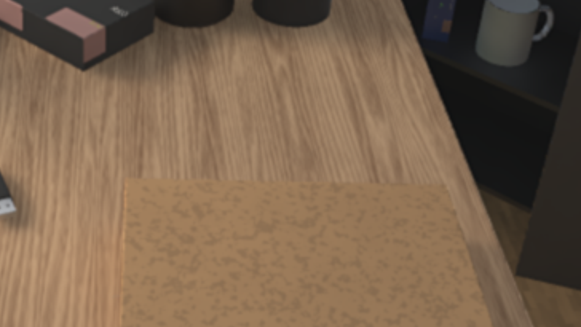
[request] Depth reading at pixel (51, 43) in millimeters?
[reply] 774 mm
[request] Identify whichever of pixel (190, 308) and the box at (74, 13) lies farther from the camera.
[reply] The box at (74, 13)
[request] Depth of pixel (125, 3) from the viewer in millimeters?
[reply] 791 mm
[request] Depth reading at pixel (503, 308) in millimeters?
[reply] 627 mm
[request] What's the as-the-crow-flies distance from the box at (74, 13) to pixel (190, 308) in millimeters?
[reply] 300 mm
[request] How far is pixel (125, 3) located from pixel (503, 308) in millimeters?
[reply] 339 mm
